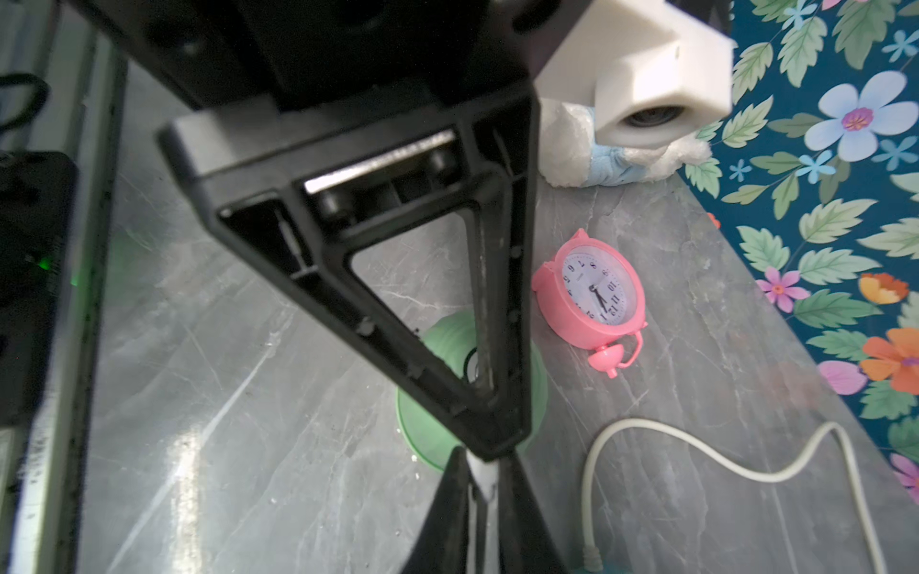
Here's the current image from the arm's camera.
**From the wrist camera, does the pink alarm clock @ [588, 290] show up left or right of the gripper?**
right

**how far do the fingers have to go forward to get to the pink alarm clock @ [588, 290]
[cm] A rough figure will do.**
22cm

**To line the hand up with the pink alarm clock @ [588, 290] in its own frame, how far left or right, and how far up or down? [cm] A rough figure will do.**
right by 11cm, down by 7cm

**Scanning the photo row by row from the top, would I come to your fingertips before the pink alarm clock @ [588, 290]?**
no

